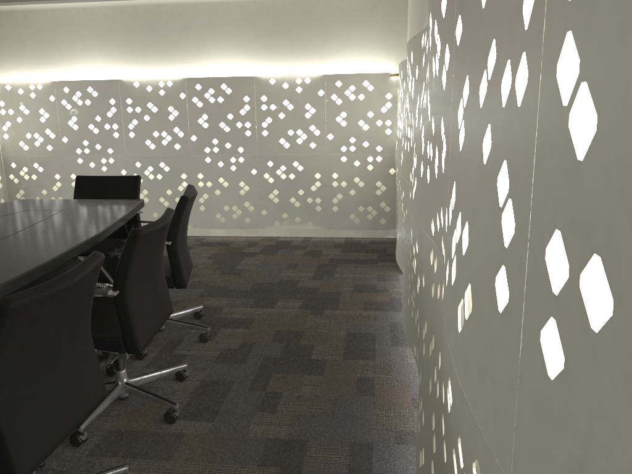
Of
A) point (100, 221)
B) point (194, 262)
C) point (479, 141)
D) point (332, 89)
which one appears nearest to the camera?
point (479, 141)

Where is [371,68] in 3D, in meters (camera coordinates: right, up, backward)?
(0.47, 1.41, -4.58)

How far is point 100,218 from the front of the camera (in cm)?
252

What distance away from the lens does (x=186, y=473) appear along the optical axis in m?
1.76

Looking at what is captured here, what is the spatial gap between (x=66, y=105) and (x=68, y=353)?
13.1 feet

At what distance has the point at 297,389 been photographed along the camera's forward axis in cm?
227

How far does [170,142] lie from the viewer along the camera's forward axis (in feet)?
15.7

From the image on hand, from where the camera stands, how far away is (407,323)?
2468 millimetres

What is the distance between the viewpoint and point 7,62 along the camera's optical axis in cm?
493

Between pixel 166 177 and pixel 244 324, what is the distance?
7.62 feet

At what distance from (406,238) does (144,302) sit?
1405 millimetres

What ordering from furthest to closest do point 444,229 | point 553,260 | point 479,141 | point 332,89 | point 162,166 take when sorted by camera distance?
1. point 162,166
2. point 332,89
3. point 444,229
4. point 479,141
5. point 553,260

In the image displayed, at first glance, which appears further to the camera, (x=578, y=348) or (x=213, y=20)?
(x=213, y=20)

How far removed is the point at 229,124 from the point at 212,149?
274 millimetres

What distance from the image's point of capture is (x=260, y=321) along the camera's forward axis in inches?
118

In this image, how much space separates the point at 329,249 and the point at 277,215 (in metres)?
0.63

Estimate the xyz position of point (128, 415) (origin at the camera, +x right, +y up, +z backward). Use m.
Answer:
(-0.72, -0.68, -2.10)

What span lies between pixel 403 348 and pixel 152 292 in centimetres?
124

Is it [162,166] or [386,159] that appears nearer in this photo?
[386,159]

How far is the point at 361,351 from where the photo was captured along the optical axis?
2617 mm

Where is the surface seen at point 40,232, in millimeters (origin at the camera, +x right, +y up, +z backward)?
(-1135, 19, -2253)

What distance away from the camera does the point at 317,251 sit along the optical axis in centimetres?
447

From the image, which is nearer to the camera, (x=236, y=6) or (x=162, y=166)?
(x=236, y=6)
